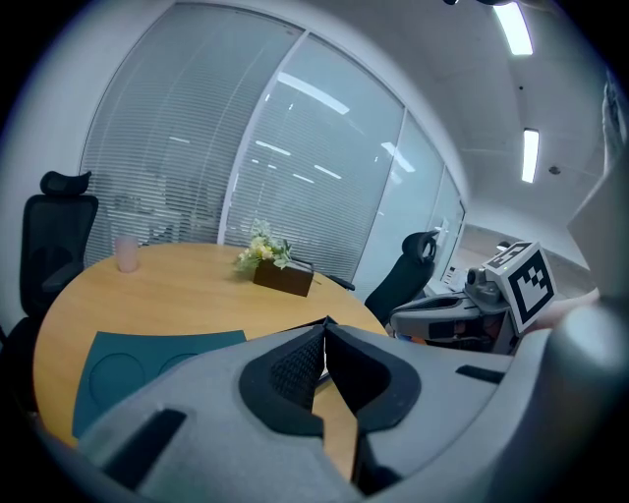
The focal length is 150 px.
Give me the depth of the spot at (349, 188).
101.7 cm

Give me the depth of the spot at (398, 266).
80.8 cm

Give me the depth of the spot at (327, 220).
102.9 cm

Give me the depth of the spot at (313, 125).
75.7 cm

